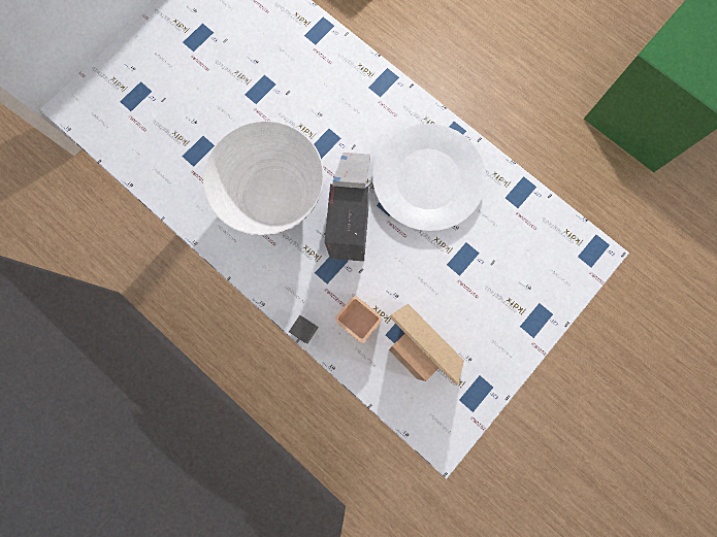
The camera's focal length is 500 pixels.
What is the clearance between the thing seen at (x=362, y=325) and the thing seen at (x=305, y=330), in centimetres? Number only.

3.8

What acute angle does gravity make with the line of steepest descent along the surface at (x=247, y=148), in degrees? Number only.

26

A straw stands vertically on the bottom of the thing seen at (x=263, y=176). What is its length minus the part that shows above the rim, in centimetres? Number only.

10.9

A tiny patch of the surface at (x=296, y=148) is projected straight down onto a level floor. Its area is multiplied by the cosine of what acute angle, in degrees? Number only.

65

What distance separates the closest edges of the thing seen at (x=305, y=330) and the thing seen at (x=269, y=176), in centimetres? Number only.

15.9

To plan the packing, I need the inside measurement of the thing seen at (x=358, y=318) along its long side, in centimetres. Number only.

6.0

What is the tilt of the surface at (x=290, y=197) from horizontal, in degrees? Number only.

0

